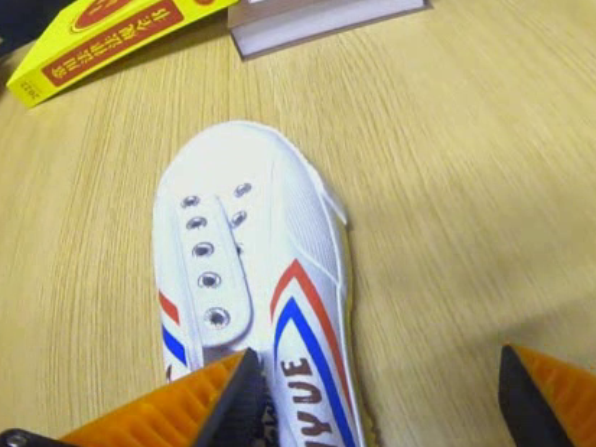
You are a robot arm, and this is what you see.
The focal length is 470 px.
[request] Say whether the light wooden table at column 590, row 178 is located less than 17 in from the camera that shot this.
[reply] Yes.
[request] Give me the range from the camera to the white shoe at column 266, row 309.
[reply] 6.6 in.
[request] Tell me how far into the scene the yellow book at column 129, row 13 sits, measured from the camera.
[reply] 14.0 in.
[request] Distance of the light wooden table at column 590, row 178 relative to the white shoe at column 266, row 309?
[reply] 6.4 in.
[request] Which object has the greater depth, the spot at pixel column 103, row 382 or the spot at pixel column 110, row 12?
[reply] The spot at pixel column 110, row 12.
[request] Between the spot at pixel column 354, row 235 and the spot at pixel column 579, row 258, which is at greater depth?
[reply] The spot at pixel column 354, row 235.
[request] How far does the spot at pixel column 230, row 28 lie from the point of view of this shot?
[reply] 13.4 in.
